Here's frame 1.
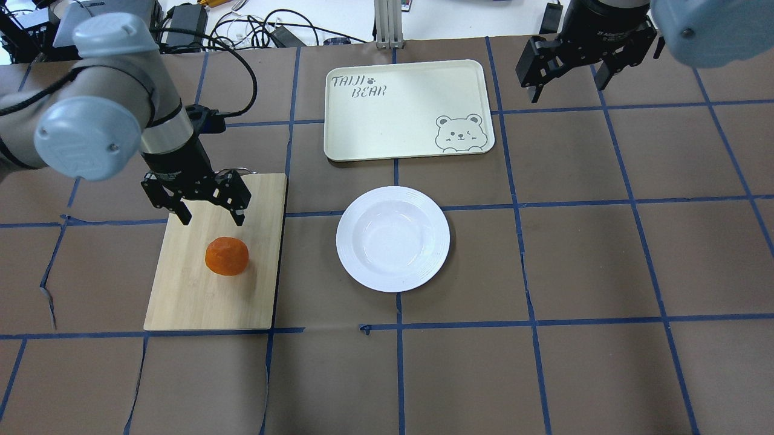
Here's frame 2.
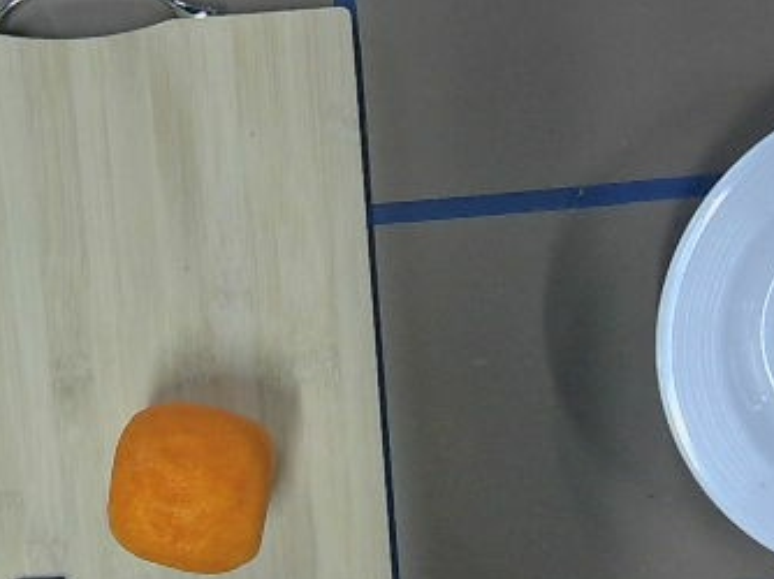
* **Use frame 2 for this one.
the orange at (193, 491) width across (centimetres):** 6.5
